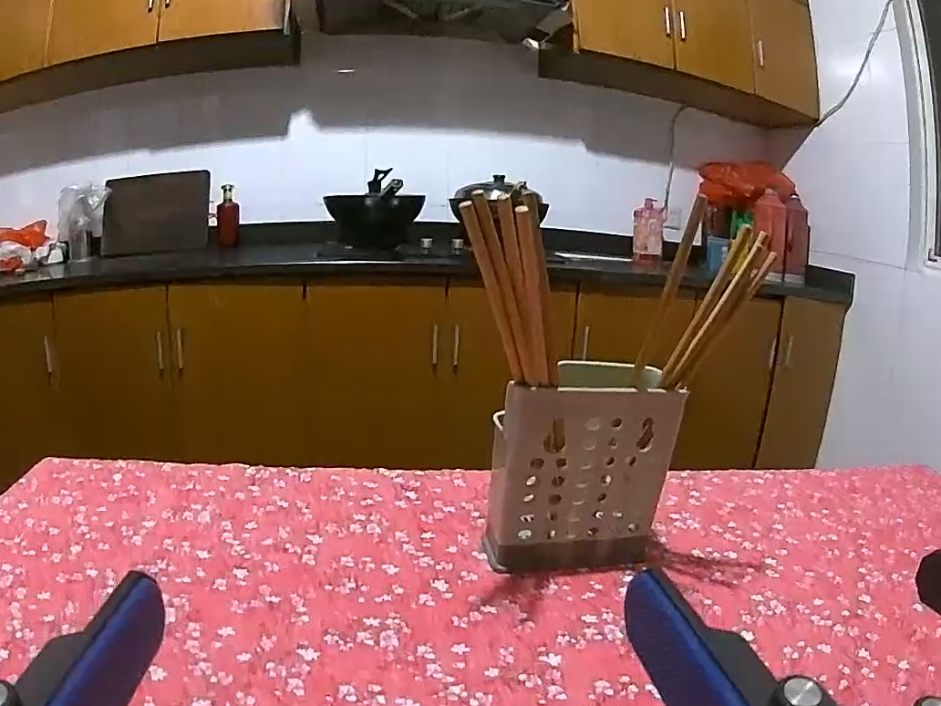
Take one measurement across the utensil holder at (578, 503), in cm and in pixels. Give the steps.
Physical size ≈ 15.6 cm
Opposite edges: (576, 567), (594, 362)
Size in pixels = sqrt((594 - 576)^2 + (567 - 362)^2) = 206 px
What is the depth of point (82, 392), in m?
1.466
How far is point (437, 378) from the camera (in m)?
1.541
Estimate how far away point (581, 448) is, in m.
0.363
